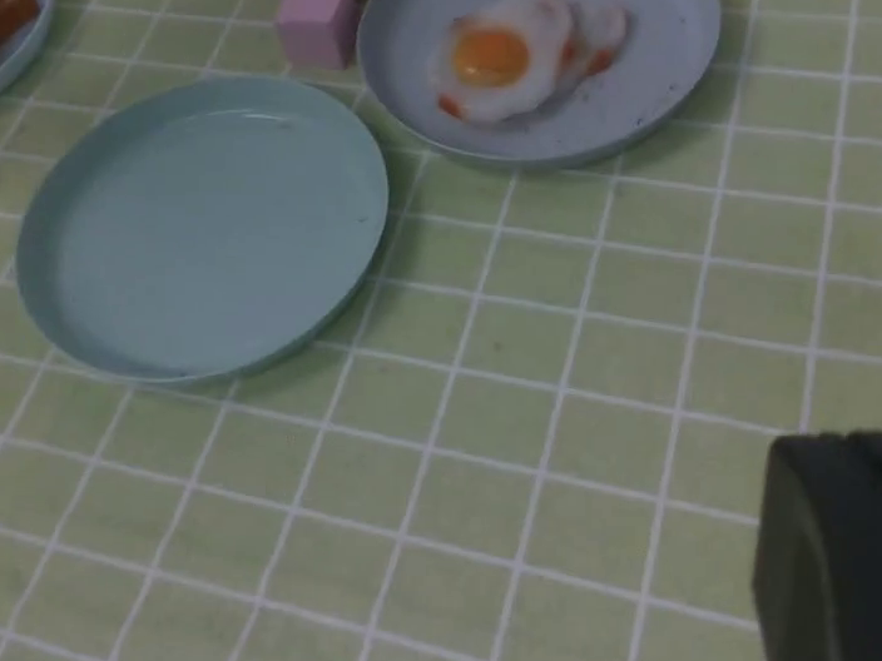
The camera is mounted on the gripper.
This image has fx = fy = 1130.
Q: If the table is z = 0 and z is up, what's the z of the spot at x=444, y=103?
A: 0.015 m
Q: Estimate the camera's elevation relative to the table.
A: 0.428 m
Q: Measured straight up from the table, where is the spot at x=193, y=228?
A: 0.000 m
